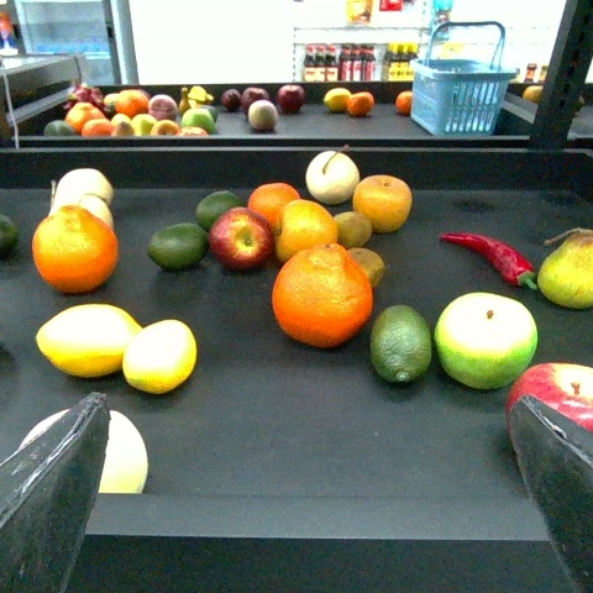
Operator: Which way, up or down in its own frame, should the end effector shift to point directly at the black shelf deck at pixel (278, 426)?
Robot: down
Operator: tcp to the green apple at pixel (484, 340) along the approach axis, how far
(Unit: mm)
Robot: about 277 millimeters
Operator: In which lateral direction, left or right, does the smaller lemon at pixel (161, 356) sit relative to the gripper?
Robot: left
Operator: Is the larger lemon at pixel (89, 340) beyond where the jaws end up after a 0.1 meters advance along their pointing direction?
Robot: yes
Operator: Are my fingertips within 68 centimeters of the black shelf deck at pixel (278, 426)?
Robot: yes
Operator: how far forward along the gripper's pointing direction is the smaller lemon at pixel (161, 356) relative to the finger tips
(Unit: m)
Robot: about 0.275 meters
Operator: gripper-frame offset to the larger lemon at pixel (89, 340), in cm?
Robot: left 16.7 centimeters, then down 18.0 centimeters, then forward 28.8 centimeters
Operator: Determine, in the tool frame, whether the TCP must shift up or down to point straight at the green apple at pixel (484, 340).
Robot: down
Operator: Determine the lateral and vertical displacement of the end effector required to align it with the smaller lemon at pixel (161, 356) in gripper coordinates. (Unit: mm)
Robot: left 101 millimeters, then down 188 millimeters
